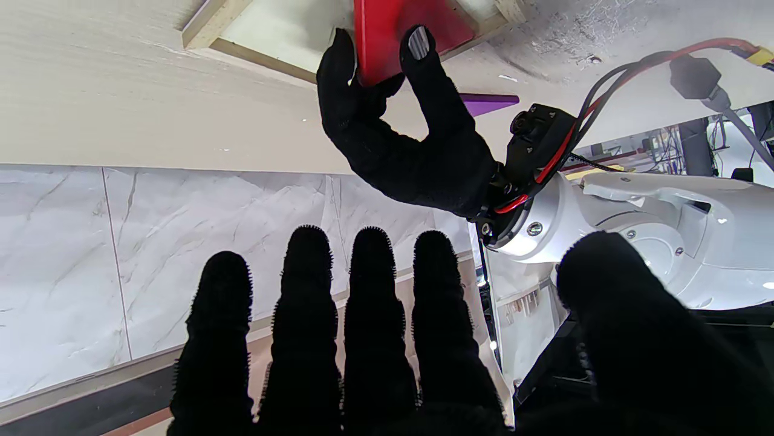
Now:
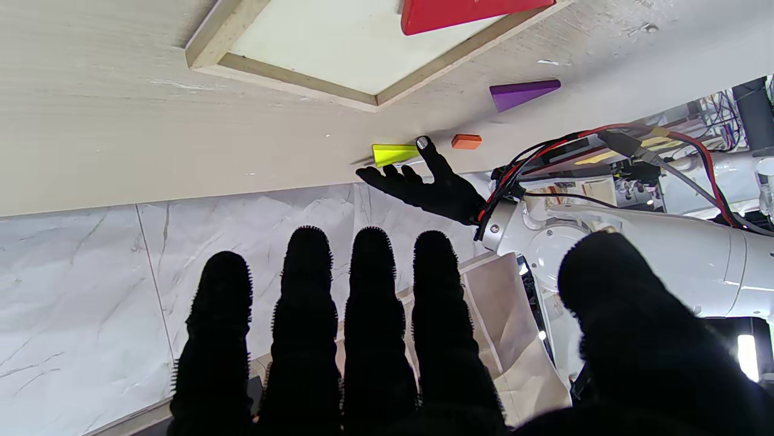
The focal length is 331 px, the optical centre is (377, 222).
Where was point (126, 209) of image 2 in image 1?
[90, 171]
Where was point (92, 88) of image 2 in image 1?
[86, 39]
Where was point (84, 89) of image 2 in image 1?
[78, 40]
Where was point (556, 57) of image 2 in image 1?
[514, 74]
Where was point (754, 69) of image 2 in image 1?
[688, 111]
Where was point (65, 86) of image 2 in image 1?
[61, 34]
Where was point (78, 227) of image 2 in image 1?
[39, 184]
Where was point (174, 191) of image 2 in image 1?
[145, 157]
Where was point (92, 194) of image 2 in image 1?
[61, 150]
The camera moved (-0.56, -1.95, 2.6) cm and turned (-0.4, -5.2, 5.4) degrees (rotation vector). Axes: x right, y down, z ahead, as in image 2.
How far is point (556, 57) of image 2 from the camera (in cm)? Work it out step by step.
Match in image 1: (514, 74)
Lens distortion: small
Corrected for the turn = (514, 74) rotated by (0.4, 5.2, -5.4) degrees = (536, 51)
Parallax in x = 536 - 556 = -20 px
Pixels from centre = 536 - 377 = 159 px
Depth = (focal length · move right - pixels from centre · move ahead) / parallax = (331 · (-0.56) - 159 · 2.6) / (-20) = (-185.36 - 413.4) / (-20) = -598.76 / (-20) = 29.9 cm
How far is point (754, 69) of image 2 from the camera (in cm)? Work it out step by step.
Match in image 1: (688, 111)
Lens distortion: too large to triangulate
Estimated depth ≈ 51.9 cm
